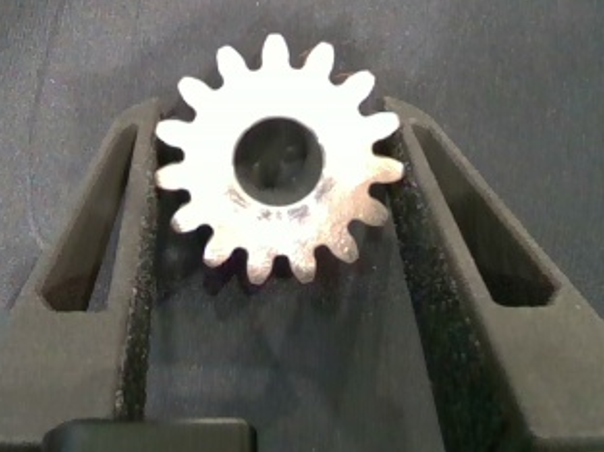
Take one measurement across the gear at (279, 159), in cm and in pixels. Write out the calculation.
True span ≈ 3.4 cm
Edge pixels: (274, 35), (283, 255)
Span in the image = sqrt((283 - 274)^2 + (255 - 35)^2) = 220 px
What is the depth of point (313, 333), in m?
0.131
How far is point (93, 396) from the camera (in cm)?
6.6
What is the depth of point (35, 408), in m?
0.065
